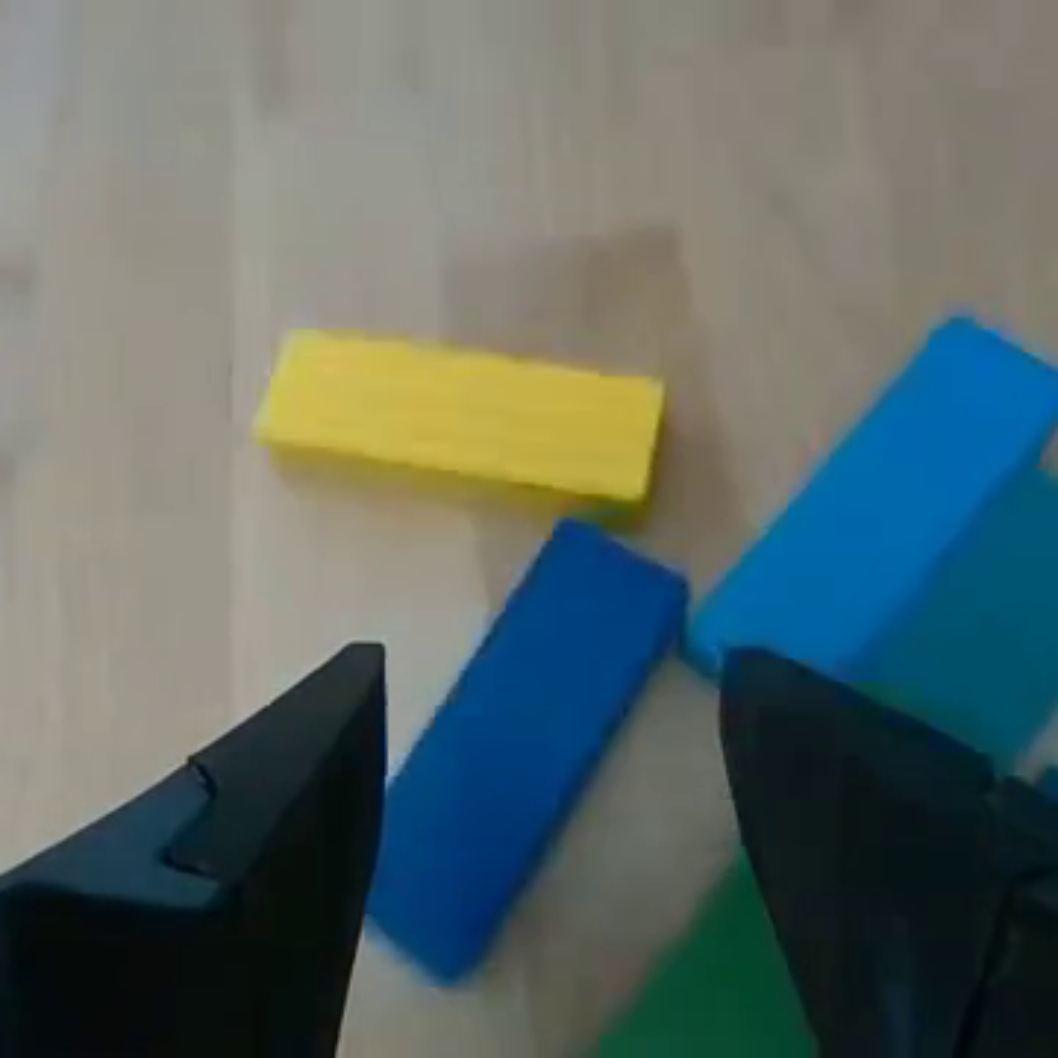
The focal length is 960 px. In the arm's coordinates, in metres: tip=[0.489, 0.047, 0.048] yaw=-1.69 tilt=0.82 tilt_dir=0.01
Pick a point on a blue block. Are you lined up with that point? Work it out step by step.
Blue block: at (518, 733)
Where the gripper would land if lowered straight down: (569, 780)
Gap right in the image ≈ -0.007 m
Gap up in the image ≈ 0.007 m
Image right, in the arm's axes = (cos(yaw), sin(yaw)) = (cos(-1.69), sin(-1.69)) = (-0.119, -0.993)
Image up, in the arm's axes = (-sin(yaw), cos(yaw)) = (0.993, -0.119)
Move = gap right × image right + gap up × image up = -0.007 × (-0.119, -0.993) + 0.007 × (0.993, -0.119) = (0.008, 0.006) m
Goal = tip + move = (0.489, 0.047) + (0.008, 0.006) = (0.497, 0.053) m
Distance to move = √(0.008² + 0.006²) = 0.010 m
Lined up (within 0.02 m)? 0.010 < 0.02, so yes
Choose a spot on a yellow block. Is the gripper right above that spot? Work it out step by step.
Yellow block: at (459, 418)
Where the gripper would land if lowered straight down: (569, 780)
Gap right in the image ≈ -0.016 m
Gap up in the image ≈ 0.063 m
Image right, in the arm's axes = (cos(yaw), sin(yaw)) = (cos(-1.69), sin(-1.69)) = (-0.119, -0.993)
Image up, in the arm's axes = (-sin(yaw), cos(yaw)) = (0.993, -0.119)
Move = gap right × image right + gap up × image up = -0.016 × (-0.119, -0.993) + 0.063 × (0.993, -0.119) = (0.064, 0.008) m
Goal = tip + move = (0.489, 0.047) + (0.064, 0.008) = (0.553, 0.055) m
Distance to move = √(0.064² + 0.008²) = 0.064 m
Lined up (within 0.02 m)? 0.064 ≥ 0.02, so no
